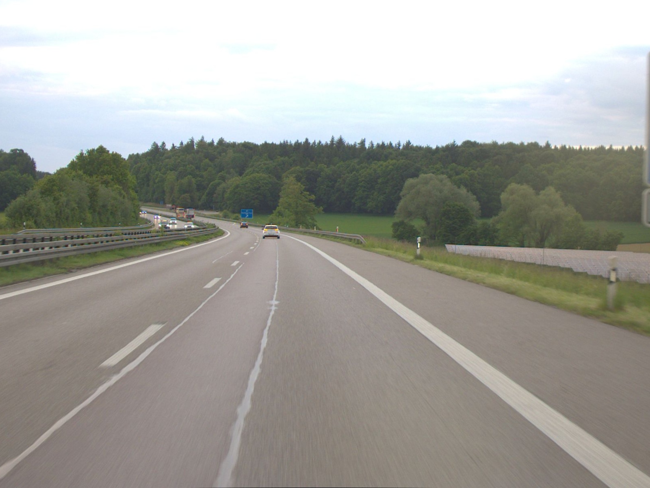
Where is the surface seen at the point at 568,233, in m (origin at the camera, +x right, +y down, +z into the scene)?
(4.56, -0.20, 26.16)

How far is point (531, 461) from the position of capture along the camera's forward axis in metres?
9.00

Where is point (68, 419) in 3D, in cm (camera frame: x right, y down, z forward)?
(-196, 133, 1060)

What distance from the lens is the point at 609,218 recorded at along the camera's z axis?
26.0 meters

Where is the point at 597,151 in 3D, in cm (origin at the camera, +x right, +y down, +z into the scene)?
(506, -171, 2594)

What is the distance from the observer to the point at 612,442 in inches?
386

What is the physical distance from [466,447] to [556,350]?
294 inches

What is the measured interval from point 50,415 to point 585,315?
14.1 metres

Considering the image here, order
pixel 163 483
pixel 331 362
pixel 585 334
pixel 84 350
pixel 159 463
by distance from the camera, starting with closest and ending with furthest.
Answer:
pixel 163 483 < pixel 159 463 < pixel 331 362 < pixel 84 350 < pixel 585 334

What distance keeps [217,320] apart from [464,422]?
1128cm

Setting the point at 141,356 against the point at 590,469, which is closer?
the point at 590,469

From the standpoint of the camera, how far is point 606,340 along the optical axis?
1827cm

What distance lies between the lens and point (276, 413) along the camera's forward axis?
10974 millimetres

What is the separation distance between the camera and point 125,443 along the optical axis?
382 inches

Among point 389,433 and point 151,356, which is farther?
point 151,356

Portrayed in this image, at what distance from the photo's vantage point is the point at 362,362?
49.6ft

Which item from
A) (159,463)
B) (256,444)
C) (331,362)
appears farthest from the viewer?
(331,362)

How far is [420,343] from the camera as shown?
17.5 metres

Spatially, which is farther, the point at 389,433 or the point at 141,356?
the point at 141,356

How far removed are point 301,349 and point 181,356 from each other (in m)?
1.62

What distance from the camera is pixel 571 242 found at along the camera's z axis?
85.1 ft

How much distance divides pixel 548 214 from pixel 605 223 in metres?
1.07

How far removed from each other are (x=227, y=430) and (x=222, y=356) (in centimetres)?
570
